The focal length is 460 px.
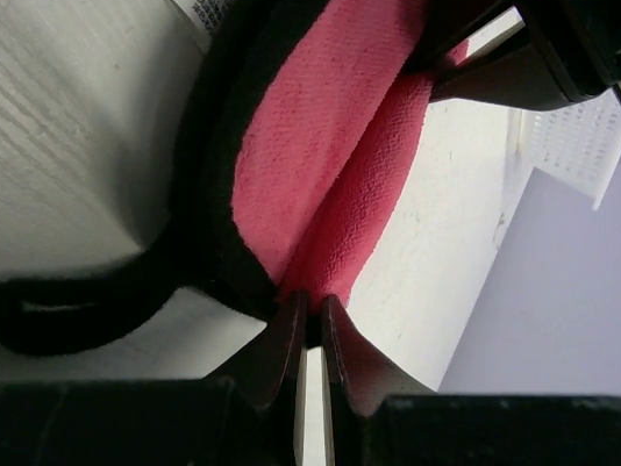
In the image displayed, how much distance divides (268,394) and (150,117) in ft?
0.23

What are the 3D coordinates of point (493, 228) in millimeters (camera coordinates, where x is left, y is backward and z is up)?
(-243, -603, 6)

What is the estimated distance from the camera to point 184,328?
0.14m

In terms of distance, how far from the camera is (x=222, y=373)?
8.4cm

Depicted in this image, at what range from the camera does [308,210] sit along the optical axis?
0.15 metres

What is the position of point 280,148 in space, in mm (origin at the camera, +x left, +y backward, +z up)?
(8, -133, 24)

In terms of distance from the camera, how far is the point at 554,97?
5.11 inches

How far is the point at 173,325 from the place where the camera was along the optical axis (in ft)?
0.45

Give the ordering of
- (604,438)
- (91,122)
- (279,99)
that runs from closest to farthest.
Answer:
(604,438)
(91,122)
(279,99)

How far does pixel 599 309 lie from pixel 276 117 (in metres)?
0.72

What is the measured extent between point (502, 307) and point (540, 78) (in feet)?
2.13

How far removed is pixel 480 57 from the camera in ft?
0.49

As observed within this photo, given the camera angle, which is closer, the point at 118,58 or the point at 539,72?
the point at 118,58

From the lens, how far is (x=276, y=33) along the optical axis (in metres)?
0.11

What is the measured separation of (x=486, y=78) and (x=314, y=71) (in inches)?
2.31

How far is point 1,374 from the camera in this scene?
0.10 meters

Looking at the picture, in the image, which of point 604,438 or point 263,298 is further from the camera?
point 263,298

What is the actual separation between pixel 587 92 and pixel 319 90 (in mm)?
73

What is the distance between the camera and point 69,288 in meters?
0.10

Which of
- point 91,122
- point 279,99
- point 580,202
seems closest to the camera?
point 91,122

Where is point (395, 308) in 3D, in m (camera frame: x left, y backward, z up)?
(-0.062, -0.329, -0.055)

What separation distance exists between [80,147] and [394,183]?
0.11 m

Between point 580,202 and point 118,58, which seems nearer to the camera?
point 118,58
